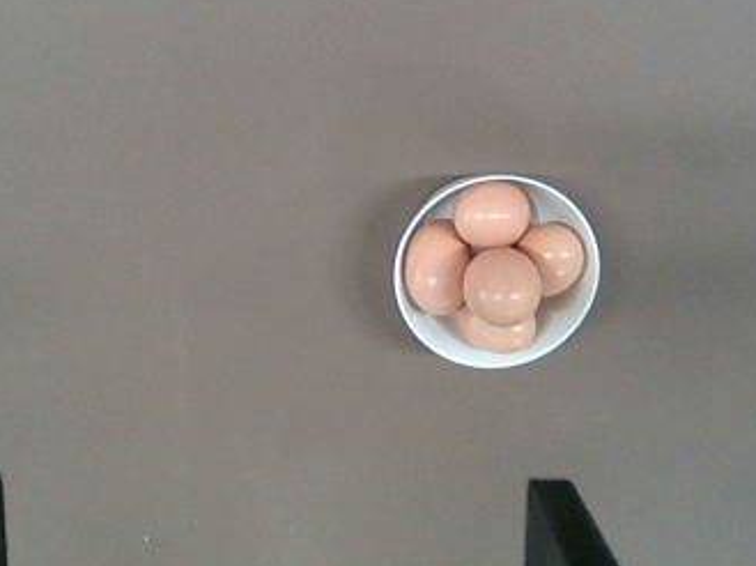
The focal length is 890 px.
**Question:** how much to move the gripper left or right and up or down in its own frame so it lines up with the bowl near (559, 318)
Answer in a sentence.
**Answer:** It's 14.9 centimeters right and 6.7 centimeters down in the gripper's frame.

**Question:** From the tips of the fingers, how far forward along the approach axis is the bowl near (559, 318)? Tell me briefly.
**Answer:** Around 35.5 centimeters to go.

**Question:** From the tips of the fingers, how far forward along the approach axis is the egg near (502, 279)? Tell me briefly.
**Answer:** Around 33.0 centimeters to go.

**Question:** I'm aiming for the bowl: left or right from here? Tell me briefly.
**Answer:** From what I can see, right.

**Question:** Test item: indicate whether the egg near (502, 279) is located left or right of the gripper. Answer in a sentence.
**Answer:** The answer is right.

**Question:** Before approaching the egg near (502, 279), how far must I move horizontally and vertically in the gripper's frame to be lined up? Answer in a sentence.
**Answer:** To center the egg near (502, 279) on the tool axis, the gripper moves 10.9 centimeters right and 3.8 centimeters down.

